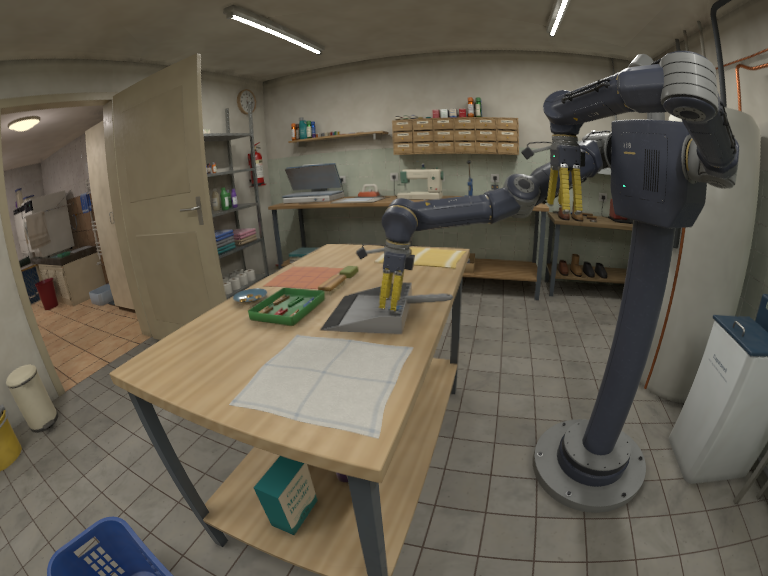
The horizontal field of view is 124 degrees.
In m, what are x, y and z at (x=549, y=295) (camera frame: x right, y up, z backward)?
(1.533, -0.069, -3.053)

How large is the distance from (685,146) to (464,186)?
2.84 m

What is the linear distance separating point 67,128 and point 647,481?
565.0 centimetres

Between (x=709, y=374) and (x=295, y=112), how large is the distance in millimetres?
4287

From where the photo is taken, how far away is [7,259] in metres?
1.33

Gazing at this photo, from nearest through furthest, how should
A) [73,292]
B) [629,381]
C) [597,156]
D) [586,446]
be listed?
[597,156] → [629,381] → [586,446] → [73,292]

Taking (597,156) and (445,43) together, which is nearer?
(597,156)

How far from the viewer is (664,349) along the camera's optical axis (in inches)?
59.48

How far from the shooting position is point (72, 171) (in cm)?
343.1

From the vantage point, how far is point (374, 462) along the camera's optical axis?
489mm

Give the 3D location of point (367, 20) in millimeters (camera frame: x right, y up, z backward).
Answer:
(-124, 2008, -2145)

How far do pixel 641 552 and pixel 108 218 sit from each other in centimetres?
444.8

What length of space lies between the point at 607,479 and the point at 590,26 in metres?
2.94

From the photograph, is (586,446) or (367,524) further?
(586,446)

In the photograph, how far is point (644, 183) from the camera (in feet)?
2.64

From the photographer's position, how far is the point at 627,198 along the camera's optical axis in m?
0.89

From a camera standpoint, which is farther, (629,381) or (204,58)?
(204,58)

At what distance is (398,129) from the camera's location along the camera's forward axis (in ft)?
10.52

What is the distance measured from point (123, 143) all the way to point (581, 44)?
3829 millimetres

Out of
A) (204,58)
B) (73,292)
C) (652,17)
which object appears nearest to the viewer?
(652,17)

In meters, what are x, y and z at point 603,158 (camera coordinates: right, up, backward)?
(0.740, 0.436, -0.986)

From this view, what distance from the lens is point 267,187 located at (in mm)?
4066

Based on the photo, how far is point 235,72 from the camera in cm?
305.2
